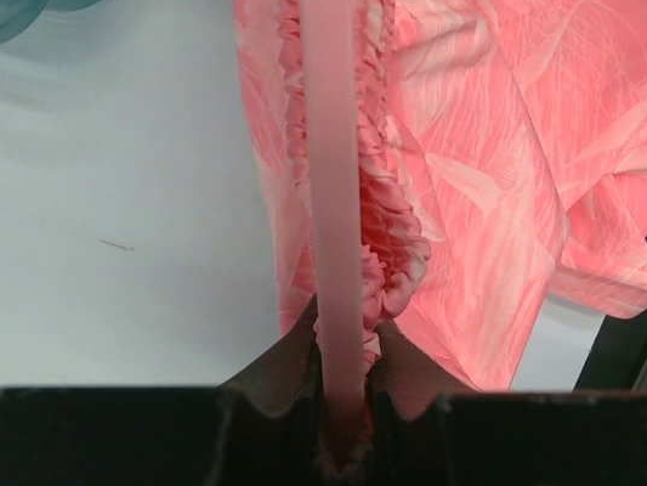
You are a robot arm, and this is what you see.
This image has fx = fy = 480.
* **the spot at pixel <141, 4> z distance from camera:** 288 mm.
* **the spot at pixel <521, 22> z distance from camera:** 218 mm.
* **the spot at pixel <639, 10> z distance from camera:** 208 mm.
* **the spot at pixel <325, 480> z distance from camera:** 83 mm.
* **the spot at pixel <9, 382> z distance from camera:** 385 mm.
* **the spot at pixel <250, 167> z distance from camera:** 293 mm.
